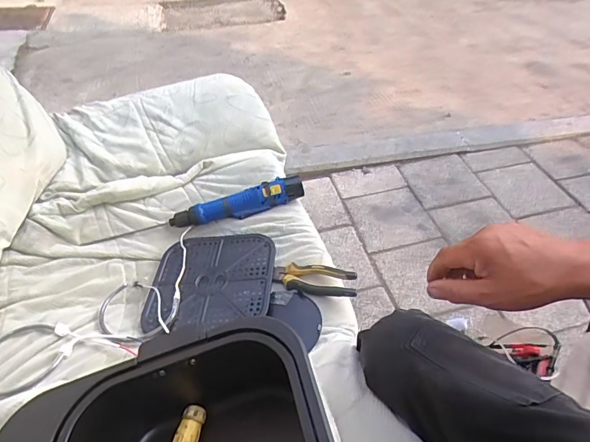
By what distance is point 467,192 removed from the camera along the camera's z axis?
142.4 cm

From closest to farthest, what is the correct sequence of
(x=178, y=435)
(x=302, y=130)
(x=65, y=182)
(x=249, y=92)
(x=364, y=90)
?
(x=178, y=435), (x=65, y=182), (x=249, y=92), (x=302, y=130), (x=364, y=90)

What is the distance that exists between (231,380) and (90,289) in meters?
0.37

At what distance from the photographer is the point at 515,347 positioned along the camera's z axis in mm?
878

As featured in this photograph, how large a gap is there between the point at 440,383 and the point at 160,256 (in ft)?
1.80

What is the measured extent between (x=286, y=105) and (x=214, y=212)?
3.293 ft

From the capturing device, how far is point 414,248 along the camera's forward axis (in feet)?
4.17

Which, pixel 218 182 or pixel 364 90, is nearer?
pixel 218 182

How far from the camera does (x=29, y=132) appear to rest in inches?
34.63

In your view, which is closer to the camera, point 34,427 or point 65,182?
point 34,427

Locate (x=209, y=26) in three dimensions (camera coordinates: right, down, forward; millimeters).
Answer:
(-450, -1025, 2251)

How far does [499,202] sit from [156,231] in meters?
1.08

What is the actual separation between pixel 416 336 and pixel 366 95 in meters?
1.46

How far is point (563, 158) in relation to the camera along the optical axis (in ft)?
5.03

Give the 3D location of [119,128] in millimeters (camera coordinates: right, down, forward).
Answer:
(-409, -215, 998)

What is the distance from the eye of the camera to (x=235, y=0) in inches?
85.68

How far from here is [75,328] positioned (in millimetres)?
673

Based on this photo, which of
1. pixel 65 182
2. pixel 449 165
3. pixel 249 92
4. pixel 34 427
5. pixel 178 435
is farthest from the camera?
pixel 449 165

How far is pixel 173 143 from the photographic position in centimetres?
96.9

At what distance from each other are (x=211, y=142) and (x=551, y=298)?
0.74 meters

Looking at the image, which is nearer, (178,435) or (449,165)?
(178,435)

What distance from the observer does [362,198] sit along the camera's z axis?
1400mm

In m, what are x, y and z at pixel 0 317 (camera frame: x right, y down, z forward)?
(-0.472, 0.155, 0.685)
